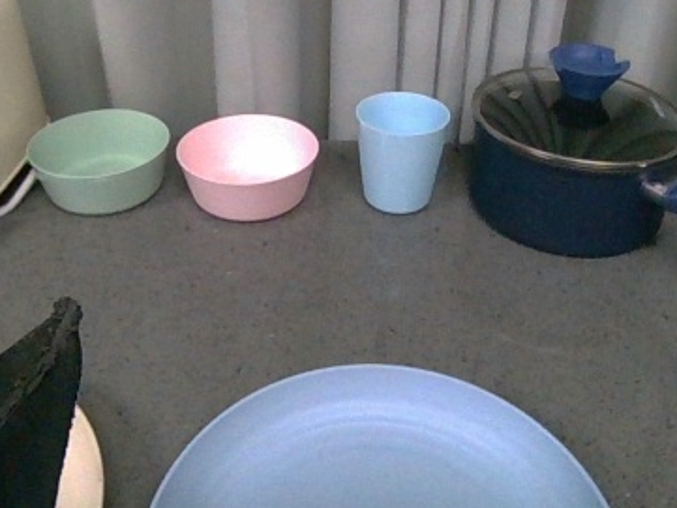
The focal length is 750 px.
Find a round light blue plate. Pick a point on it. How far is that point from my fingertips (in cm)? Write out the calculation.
Where the fingertips would meet: at (382, 336), depth ≈ 10.0 cm
Round light blue plate: at (379, 497), depth ≈ 38.2 cm
Ahead = object depth − fingertip depth = 38.2 − 10.0 = 28.2 cm
Right of the fingertips ≈ 2.1 cm
Down from the fingertips ≈ 14.7 cm
Total distance = √(ahead² + right² + down²) = √(28.2² + 2.1² + 14.7²) = 31.9 cm
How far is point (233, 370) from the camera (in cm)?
46.2
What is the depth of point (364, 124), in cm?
57.9
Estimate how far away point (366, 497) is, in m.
0.38
